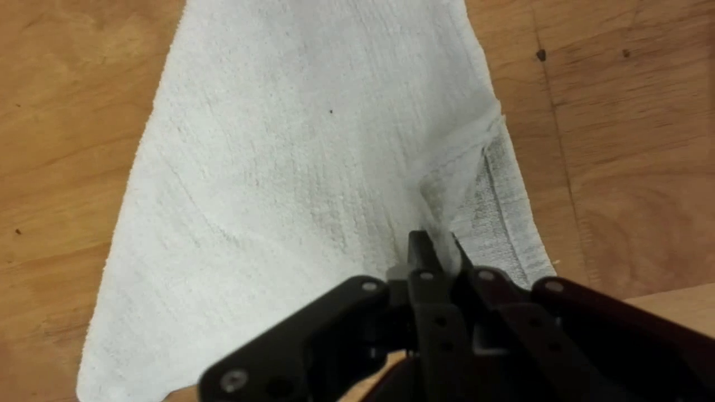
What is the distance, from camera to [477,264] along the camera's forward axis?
0.823 ft

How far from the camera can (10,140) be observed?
0.291m

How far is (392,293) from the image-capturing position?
127 mm

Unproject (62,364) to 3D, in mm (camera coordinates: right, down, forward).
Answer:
(-243, 132, 335)

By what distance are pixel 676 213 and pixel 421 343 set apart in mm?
217

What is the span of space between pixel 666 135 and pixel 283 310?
9.14 inches

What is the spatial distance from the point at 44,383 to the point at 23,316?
0.202 ft

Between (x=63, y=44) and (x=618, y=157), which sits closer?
(x=618, y=157)

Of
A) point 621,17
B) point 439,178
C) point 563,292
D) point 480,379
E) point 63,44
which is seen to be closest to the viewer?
point 480,379

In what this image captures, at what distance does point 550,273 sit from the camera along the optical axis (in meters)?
0.246

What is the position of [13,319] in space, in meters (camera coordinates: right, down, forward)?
(-0.279, 0.093, 0.330)

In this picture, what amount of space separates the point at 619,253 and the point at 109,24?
342 millimetres

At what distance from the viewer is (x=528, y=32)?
0.725ft

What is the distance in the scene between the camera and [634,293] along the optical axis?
0.802 feet

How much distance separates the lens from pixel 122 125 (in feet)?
0.898

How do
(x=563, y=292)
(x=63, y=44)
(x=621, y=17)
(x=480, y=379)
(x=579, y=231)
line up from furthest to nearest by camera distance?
(x=63, y=44) → (x=579, y=231) → (x=621, y=17) → (x=563, y=292) → (x=480, y=379)

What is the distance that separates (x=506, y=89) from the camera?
0.229 m

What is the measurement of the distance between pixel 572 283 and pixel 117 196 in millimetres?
288

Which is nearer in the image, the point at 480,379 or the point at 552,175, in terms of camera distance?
the point at 480,379

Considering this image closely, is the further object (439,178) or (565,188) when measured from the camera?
(565,188)

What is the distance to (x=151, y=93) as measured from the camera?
26.5 centimetres

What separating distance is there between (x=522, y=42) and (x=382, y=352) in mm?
184

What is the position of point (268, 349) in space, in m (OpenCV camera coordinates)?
(-0.021, 0.033, 0.094)
